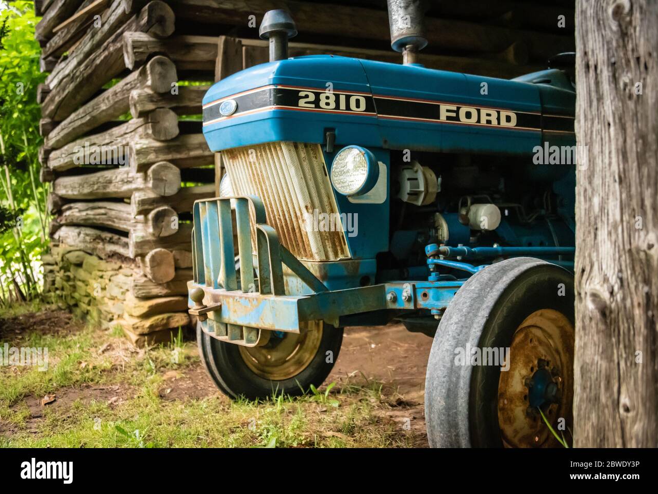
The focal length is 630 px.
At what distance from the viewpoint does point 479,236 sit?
3684 mm

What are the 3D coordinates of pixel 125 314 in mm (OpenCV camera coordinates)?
(-1823, 599, 5671)

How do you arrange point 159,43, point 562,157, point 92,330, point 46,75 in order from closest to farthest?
point 562,157
point 159,43
point 92,330
point 46,75

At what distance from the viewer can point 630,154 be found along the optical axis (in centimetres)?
212

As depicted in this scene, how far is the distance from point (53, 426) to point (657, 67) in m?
3.63

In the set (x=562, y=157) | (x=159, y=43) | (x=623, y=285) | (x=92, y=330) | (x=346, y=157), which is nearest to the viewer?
(x=623, y=285)

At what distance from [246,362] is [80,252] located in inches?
169

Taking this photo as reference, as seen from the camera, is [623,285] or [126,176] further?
[126,176]

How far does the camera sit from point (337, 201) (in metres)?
3.12

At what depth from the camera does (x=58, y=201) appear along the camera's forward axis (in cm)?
828

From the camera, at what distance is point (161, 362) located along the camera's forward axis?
503 cm

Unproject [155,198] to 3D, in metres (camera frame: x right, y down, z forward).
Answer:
(-1.44, -0.40, 5.30)

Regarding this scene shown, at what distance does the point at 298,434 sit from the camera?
3.39 metres

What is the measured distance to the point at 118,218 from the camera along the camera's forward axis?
6132 millimetres

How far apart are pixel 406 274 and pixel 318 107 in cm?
105

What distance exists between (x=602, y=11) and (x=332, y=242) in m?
1.58

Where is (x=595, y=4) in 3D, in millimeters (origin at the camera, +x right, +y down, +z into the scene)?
(917, -831, 2178)

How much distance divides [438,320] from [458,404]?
100 cm

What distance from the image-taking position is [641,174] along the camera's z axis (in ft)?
6.90

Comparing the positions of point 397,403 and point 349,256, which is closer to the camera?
point 349,256

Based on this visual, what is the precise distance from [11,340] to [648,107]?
18.9 ft

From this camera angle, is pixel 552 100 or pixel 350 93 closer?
pixel 350 93

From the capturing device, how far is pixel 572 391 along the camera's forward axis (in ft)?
9.63
